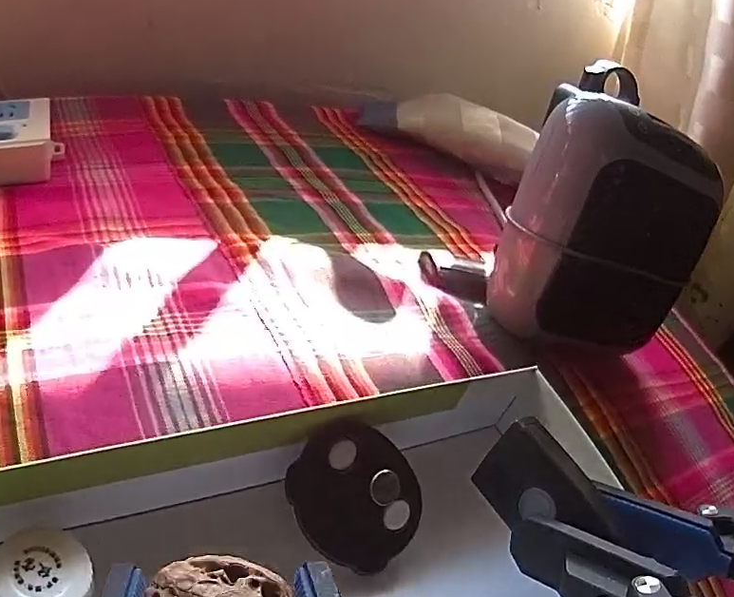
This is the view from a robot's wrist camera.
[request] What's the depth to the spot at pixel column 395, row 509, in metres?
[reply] around 0.174 metres
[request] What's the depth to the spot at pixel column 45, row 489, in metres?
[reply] around 0.128 metres
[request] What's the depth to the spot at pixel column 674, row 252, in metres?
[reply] around 0.275 metres
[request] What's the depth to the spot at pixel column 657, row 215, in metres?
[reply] around 0.259 metres
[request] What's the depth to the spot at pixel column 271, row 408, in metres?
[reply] around 0.209 metres
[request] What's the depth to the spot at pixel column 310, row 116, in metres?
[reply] around 0.470 metres
